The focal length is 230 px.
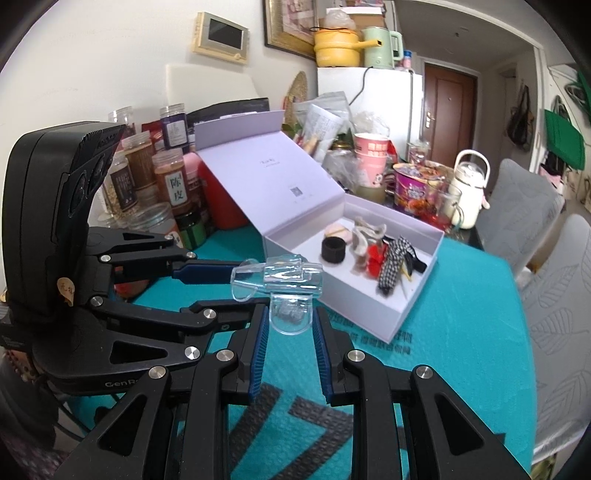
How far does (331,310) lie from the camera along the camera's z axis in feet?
0.958

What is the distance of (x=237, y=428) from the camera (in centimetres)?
17.1

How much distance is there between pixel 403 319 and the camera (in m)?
0.255

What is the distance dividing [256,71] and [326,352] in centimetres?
89.6

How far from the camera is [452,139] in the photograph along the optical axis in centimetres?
262.2

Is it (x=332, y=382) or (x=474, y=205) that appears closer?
(x=332, y=382)

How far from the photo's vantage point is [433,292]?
0.980 ft

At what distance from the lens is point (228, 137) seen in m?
0.403

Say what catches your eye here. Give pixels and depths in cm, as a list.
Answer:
- box stand paper cups [373, 151]: 47.4 cm
- white kettle [469, 192]: 39.6 cm
- snack bowl [417, 188]: 46.3 cm

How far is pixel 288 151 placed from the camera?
1.488 feet

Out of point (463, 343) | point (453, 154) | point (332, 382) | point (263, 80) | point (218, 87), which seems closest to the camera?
point (332, 382)

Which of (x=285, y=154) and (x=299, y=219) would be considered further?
(x=285, y=154)

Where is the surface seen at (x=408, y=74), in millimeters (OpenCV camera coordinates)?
(523, -786, 673)

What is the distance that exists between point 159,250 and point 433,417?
167 mm

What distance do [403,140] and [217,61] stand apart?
0.842 metres

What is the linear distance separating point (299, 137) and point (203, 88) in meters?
0.318

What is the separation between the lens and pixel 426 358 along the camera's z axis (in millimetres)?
217

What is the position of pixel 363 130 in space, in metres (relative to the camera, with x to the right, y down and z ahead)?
(0.251, -0.419, 0.677)
